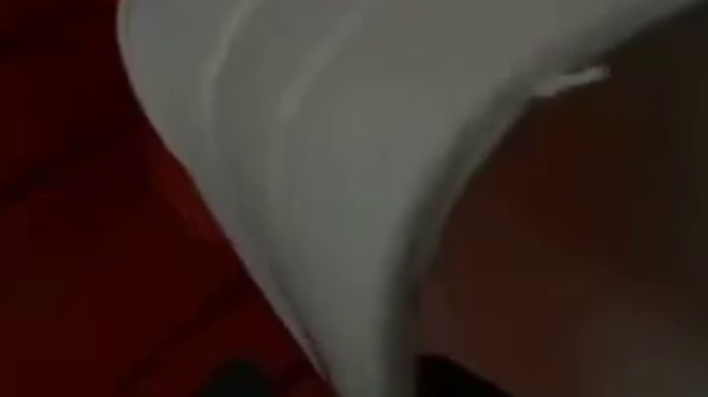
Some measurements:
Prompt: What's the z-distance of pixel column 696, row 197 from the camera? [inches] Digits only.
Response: 5.1

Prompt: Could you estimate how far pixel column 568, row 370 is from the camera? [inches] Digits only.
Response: 5.6

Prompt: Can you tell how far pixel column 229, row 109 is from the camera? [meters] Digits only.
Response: 0.114

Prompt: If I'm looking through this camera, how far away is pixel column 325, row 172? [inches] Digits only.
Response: 3.7

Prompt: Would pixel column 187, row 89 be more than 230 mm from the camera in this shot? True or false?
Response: false

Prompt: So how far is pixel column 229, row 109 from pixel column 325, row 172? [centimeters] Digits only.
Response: 2.7

